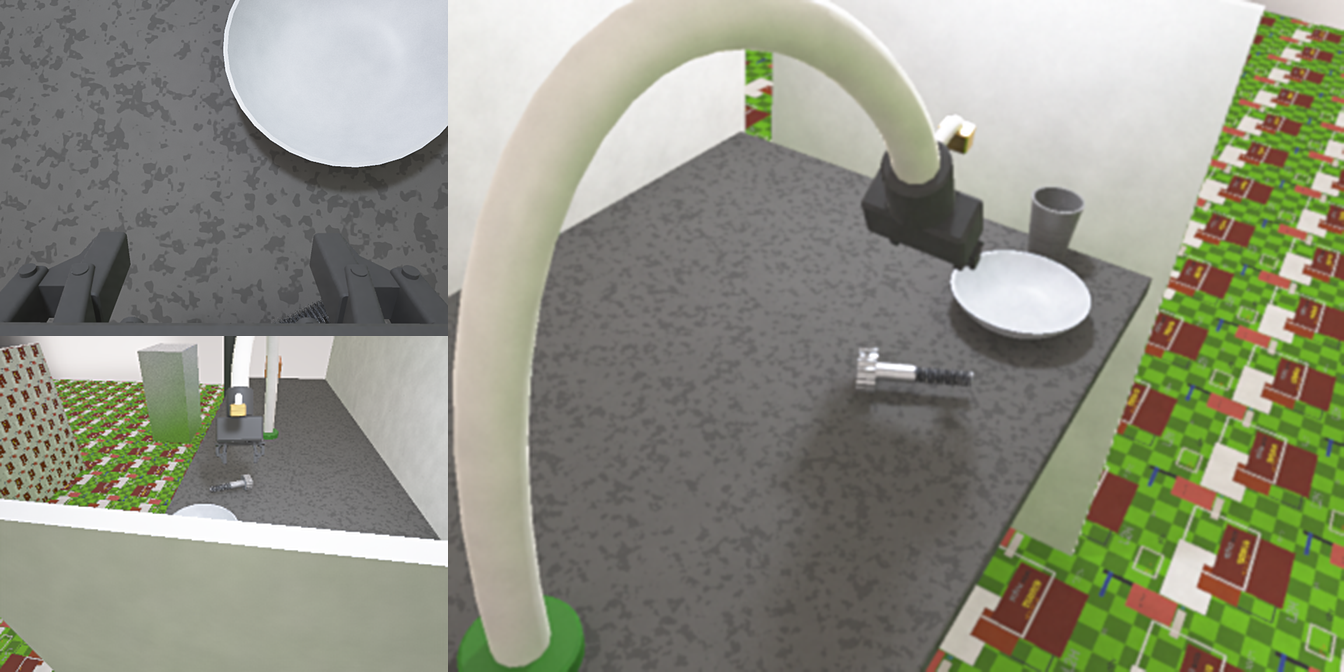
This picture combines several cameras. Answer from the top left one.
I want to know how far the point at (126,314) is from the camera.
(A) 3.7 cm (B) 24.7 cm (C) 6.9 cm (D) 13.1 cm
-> B
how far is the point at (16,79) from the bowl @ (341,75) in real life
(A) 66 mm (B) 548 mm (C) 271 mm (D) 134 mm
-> C
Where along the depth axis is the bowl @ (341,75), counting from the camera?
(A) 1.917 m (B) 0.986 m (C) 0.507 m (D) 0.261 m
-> D
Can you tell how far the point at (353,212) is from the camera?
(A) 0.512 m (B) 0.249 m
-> B
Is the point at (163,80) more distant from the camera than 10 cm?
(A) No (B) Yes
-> B
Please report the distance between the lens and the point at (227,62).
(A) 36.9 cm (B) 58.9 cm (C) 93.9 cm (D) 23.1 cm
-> D
